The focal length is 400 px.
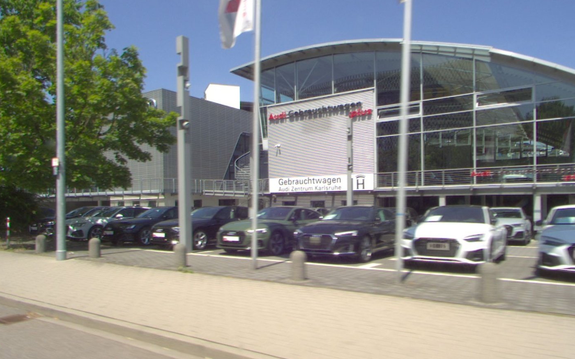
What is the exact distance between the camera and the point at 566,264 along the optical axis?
667 cm

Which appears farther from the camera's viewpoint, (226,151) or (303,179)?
(226,151)

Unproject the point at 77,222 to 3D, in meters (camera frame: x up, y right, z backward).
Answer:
(-1.60, -7.94, -15.49)

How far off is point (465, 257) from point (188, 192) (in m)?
7.47

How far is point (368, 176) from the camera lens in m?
25.2

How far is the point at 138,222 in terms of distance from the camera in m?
14.2

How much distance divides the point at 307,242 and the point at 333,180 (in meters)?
17.4

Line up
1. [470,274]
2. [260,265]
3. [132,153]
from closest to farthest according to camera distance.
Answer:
1. [470,274]
2. [260,265]
3. [132,153]

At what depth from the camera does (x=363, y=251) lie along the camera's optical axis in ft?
30.5

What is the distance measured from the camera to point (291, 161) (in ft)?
98.0

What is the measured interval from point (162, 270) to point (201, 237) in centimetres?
475

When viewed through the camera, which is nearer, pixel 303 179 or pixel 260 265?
pixel 260 265

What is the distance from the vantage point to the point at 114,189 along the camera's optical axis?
44.6 ft

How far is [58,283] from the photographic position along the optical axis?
7.29 metres

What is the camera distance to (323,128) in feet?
93.3

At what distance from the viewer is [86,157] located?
39.7 feet

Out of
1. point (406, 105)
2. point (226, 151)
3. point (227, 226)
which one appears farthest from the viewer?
point (226, 151)

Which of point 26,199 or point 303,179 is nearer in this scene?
point 26,199

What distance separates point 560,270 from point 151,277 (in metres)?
7.20

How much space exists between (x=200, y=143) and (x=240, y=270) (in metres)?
35.1

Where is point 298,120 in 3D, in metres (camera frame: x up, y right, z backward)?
(4.17, 0.84, -29.72)

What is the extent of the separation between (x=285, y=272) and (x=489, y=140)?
3722 centimetres

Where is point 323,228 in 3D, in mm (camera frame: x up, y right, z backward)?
(-1123, 847, -9493)
